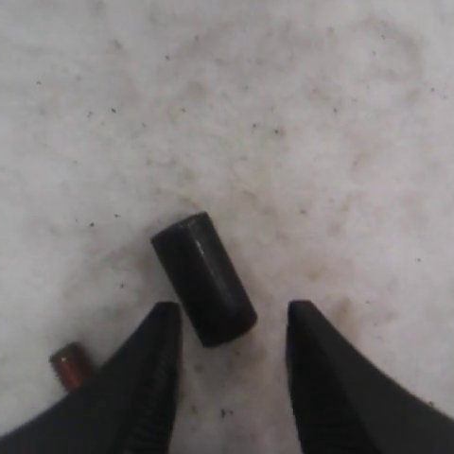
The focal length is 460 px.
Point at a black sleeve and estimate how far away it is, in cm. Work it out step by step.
Pixel: (204, 276)
Edges: (176, 223), (233, 339)
Size in pixels = sqrt((233 - 176)^2 + (339 - 223)^2) = 129 px
Physical size ≈ 3.5 cm
Distance from the camera = focal length * physical size / size in pixels = 460 * 3.5 / 129 = 12.5 cm
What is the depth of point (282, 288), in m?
0.14
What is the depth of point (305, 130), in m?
0.14
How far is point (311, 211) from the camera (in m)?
0.14
